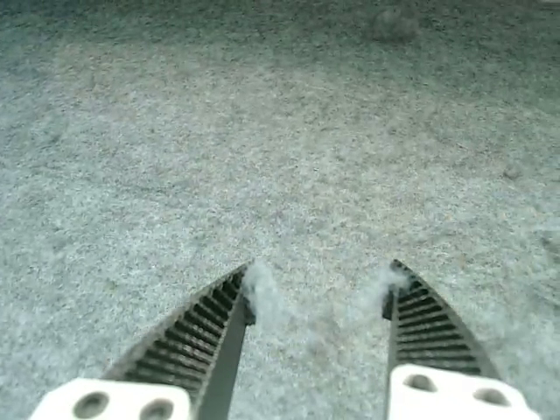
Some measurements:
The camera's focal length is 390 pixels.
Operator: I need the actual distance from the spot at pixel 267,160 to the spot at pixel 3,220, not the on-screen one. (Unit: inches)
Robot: They're about 6.2 in apart.
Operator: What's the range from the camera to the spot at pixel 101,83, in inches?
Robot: Depth: 11.8 in.
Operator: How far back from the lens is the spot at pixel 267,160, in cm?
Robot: I'd estimate 25.4 cm.
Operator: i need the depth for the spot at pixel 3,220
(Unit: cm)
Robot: 22.9 cm or so.
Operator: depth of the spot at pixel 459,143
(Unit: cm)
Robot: Depth: 26.1 cm.
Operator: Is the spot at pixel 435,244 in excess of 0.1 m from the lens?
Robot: Yes.
